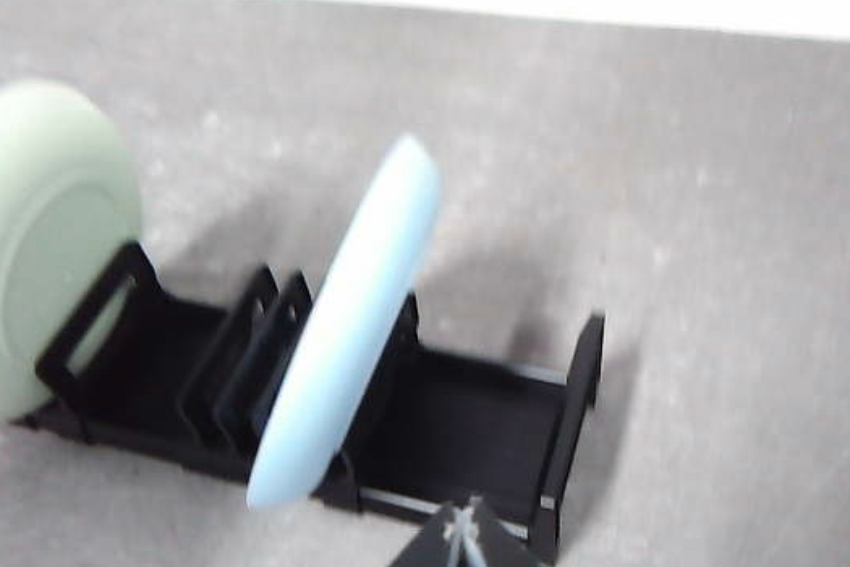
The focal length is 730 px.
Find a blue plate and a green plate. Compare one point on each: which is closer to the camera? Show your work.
Blue plate: at (345, 326), depth ~ 28.2 cm
Green plate: at (28, 240), depth ~ 37.7 cm
Compare the depths: 28.2 < 37.7
Answer: blue plate
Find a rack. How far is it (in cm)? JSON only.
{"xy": [467, 418], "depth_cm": 45.0}
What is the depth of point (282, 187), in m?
0.594
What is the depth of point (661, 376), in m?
0.458
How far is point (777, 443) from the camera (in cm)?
42.5
